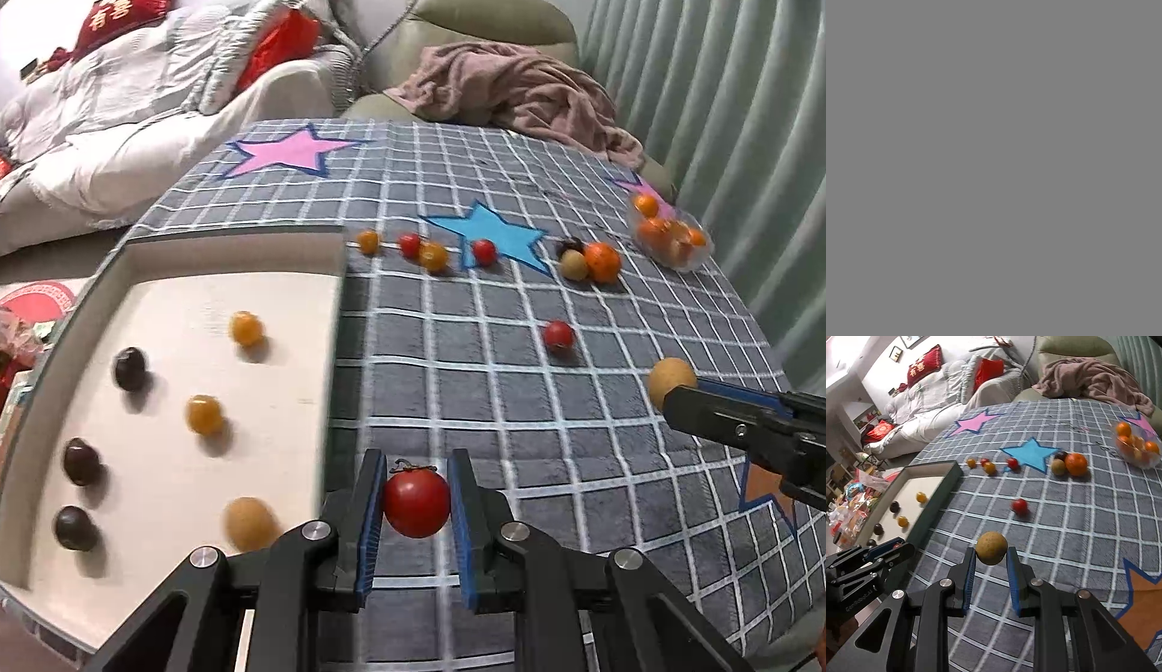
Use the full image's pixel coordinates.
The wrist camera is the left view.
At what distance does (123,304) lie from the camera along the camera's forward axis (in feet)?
0.787

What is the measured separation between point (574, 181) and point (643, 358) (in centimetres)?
35.5

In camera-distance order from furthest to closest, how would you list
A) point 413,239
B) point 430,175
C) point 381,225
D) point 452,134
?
point 452,134, point 430,175, point 381,225, point 413,239

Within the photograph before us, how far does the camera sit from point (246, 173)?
0.410 m

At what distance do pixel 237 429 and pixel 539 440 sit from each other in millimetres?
172

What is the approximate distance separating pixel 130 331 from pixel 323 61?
1.110 m

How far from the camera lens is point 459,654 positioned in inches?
4.71

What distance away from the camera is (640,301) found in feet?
1.000

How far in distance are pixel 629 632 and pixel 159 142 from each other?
4.376ft

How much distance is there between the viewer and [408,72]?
112.1 cm

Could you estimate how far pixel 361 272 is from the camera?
0.286 meters

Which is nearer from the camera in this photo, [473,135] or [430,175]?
[430,175]

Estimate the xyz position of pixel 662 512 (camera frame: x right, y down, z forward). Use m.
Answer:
(0.154, 0.105, 0.170)

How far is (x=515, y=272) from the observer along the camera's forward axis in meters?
0.306

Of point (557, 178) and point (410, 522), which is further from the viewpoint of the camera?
point (557, 178)

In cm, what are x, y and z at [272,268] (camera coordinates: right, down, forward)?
(-11.1, -5.5, 27.6)

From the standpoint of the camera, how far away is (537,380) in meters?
0.231
